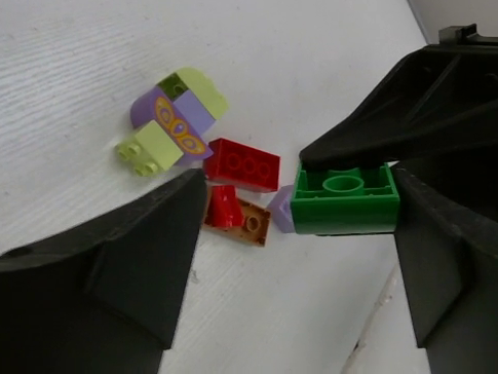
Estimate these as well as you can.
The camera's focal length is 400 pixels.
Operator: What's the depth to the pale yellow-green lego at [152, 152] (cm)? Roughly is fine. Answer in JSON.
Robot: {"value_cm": 27}
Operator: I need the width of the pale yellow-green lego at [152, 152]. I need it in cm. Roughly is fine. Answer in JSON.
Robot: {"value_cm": 3}
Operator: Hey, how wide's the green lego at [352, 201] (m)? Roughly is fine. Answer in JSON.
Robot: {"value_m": 0.02}
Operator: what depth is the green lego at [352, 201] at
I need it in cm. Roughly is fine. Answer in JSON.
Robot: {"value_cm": 12}
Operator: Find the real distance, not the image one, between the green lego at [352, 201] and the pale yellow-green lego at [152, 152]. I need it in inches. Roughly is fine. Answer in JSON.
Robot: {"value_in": 7}
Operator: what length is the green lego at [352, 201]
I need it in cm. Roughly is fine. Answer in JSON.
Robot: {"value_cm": 3}
